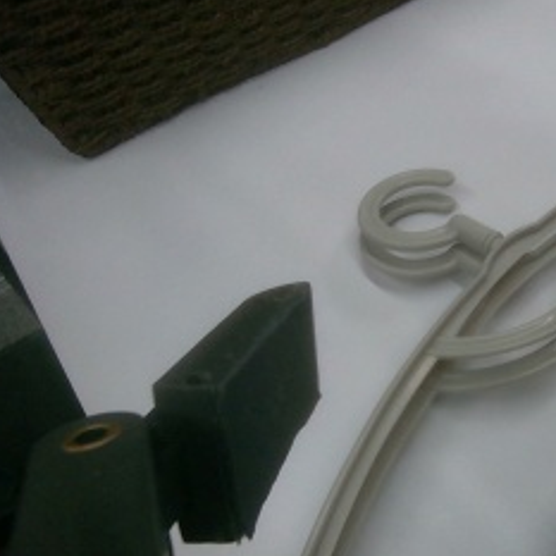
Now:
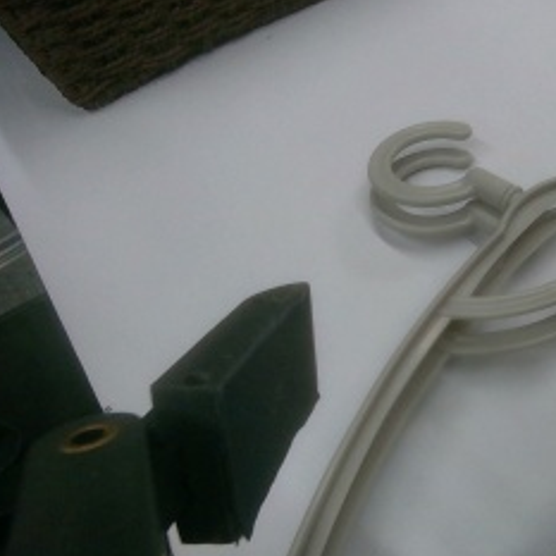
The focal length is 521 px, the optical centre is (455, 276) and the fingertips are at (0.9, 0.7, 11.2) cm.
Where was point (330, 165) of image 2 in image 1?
[321, 211]
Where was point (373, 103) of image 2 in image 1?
[361, 151]
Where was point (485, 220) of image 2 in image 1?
[468, 263]
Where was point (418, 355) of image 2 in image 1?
[408, 393]
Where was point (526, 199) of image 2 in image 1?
[506, 243]
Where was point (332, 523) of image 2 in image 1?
[333, 548]
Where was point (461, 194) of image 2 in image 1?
[446, 239]
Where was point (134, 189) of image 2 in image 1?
[132, 234]
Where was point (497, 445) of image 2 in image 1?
[484, 476]
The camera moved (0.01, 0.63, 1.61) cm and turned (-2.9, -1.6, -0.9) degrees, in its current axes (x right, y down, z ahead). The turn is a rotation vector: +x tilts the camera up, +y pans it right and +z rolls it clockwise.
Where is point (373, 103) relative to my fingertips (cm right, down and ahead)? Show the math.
Match in image 1: (361, 151)
Lens distortion: small
Corrected for the turn = (361, 151) rotated by (2.9, 1.6, 0.9) degrees = (377, 122)
Parallax in y = 122 - 103 = 19 px
Pixels from centre = 122 - 276 = -154 px
Depth = (focal length * move down - pixels from centre * move ahead) / parallax = (521 * 0.63 - (-154) * 1.61) / 19 = (328.23 - (-247.94)) / 19 = 576.17 / 19 = 30.3 cm
Right of the camera = (x - centre x) * depth / focal length = (373 - 455) * 30.3 / 521 = -4.8 cm
Down from the camera = (y - centre y) * depth / focal length = (103 - 276) * 30.3 / 521 = -10.1 cm
From the fingertips = (right, down, depth) - fingertips = (-4.8, -10.1, 30.3) - (0.9, 0.7, 11.2) = (-5.7, -10.8, 19.1) cm
Between the fingers? no
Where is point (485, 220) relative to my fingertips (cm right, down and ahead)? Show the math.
Match in image 1: (468, 263)
Lens distortion: small
Corrected for the turn = (468, 263) rotated by (2.9, 1.6, 0.9) degrees = (483, 237)
Parallax in y = 237 - 220 = 17 px
Pixels from centre = 237 - 276 = -39 px
Depth = (focal length * move down - pixels from centre * move ahead) / parallax = (521 * 0.63 - (-39) * 1.61) / 17 = (328.23 - (-62.79)) / 17 = 391.02 / 17 = 23.0 cm
Right of the camera = (x - centre x) * depth / focal length = (485 - 455) * 23.0 / 521 = 1.3 cm
Down from the camera = (y - centre y) * depth / focal length = (220 - 276) * 23.0 / 521 = -2.5 cm
From the fingertips = (right, down, depth) - fingertips = (1.3, -2.5, 23.0) - (0.9, 0.7, 11.2) = (0.4, -3.2, 11.8) cm
Between the fingers? no
